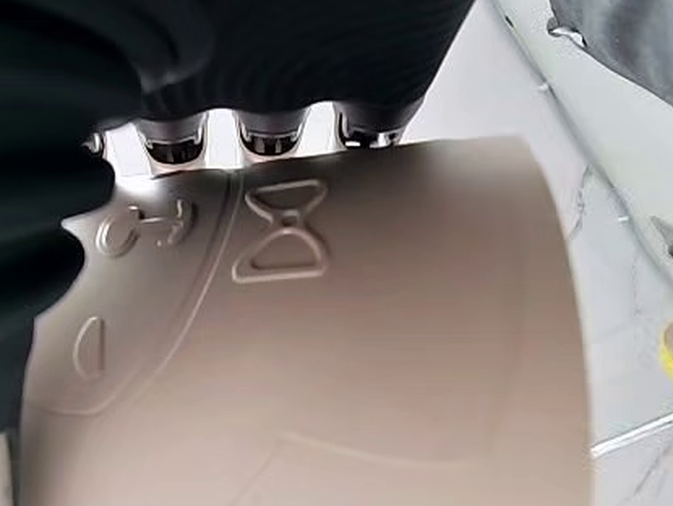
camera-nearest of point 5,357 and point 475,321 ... point 5,357
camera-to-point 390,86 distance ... 9.7 cm
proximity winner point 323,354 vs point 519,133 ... point 323,354
